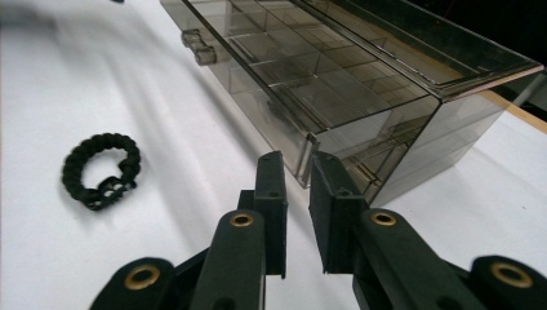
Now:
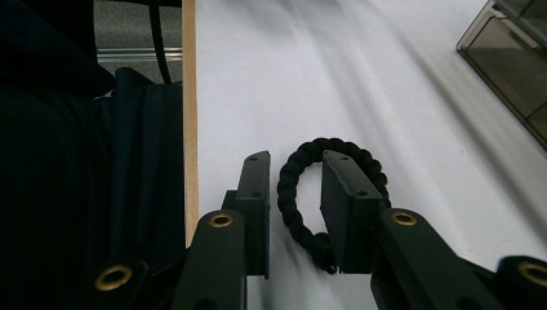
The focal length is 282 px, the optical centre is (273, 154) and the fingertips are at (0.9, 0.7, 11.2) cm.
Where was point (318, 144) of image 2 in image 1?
[95, 140]
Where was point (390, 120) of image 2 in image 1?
[165, 116]
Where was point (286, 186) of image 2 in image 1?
[69, 169]
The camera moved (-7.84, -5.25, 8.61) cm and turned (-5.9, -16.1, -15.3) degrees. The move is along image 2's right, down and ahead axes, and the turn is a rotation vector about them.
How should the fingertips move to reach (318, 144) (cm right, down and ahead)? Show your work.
Match in image 1: (95, 140)
Lens distortion: small
With the camera's turn undone = (95, 140) rotated by (5.9, 16.1, 15.3) degrees = (201, 82)
Shift in x = 201 - 318 = -117 px
Pixels from centre = 201 - 273 = -72 px
Depth = (focal length * move right - pixels from centre * move ahead) / shift = (282 * (-7.84) - (-72) * 8.61) / (-117) = (-2210.88 - (-619.92)) / (-117) = -1590.96 / (-117) = 13.6 cm
Right of the camera = (x - centre x) * depth / focal length = (318 - 273) * 13.6 / 282 = 2.2 cm
Down from the camera = (y - centre y) * depth / focal length = (144 - 154) * 13.6 / 282 = -0.5 cm
Offset = (right, down, depth) - fingertips = (2.2, -0.5, 13.6) - (0.9, 0.7, 11.2) = (1.3, -1.2, 2.4) cm
Between the fingers? no
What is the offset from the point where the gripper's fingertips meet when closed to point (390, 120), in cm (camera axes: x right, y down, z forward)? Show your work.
Match in image 1: (165, 116)
Lens distortion: small
With the camera's turn undone = (165, 116) rotated by (5.9, 16.1, 15.3) degrees = (264, 73)
Shift in x = 264 - 390 = -126 px
Pixels from centre = 264 - 273 = -9 px
Depth = (focal length * move right - pixels from centre * move ahead) / shift = (282 * (-7.84) - (-9) * 8.61) / (-126) = (-2210.88 - (-77.49)) / (-126) = -2133.39 / (-126) = 16.9 cm
Right of the camera = (x - centre x) * depth / focal length = (390 - 273) * 16.9 / 282 = 7.0 cm
Down from the camera = (y - centre y) * depth / focal length = (120 - 154) * 16.9 / 282 = -2.0 cm
Offset = (right, down, depth) - fingertips = (7.0, -2.0, 16.9) - (0.9, 0.7, 11.2) = (6.1, -2.7, 5.7) cm
Between the fingers? no
